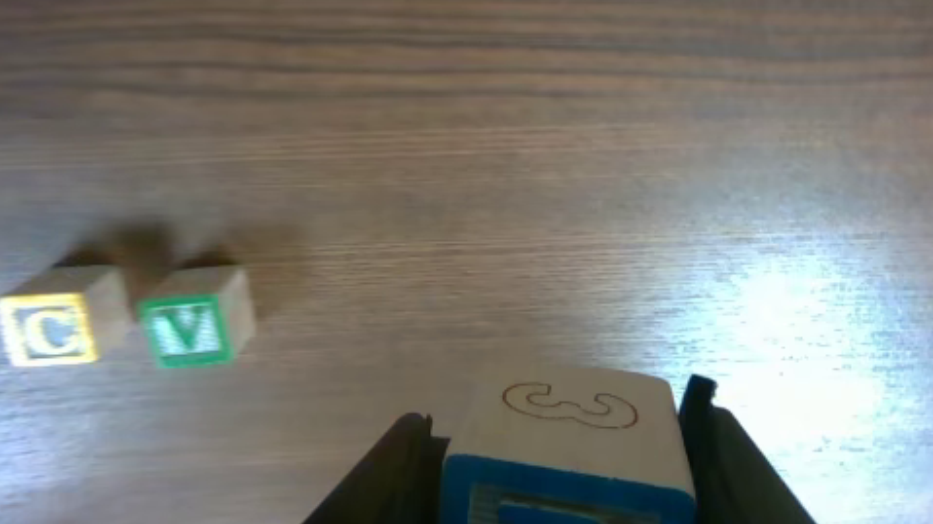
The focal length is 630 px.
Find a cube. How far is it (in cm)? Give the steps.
Pixel: (565, 491)
Edges: (443, 468), (688, 468)
Size in pixels = 688 − 443 = 245 px
True size ≈ 2.8 cm
Depth = focal length × true size ÷ size in pixels = 630 × 2.8 ÷ 245 = 7.2 cm
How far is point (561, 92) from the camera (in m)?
0.26
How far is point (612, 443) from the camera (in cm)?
7.7
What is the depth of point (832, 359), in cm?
31.5
